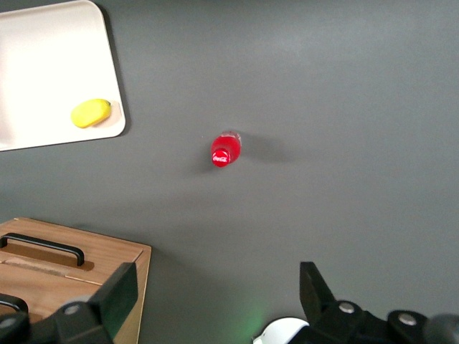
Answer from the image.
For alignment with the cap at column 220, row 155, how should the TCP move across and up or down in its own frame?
Left 11 mm, up 44 mm

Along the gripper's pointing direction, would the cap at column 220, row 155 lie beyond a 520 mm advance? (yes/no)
No

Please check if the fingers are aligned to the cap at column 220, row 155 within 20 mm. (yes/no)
No

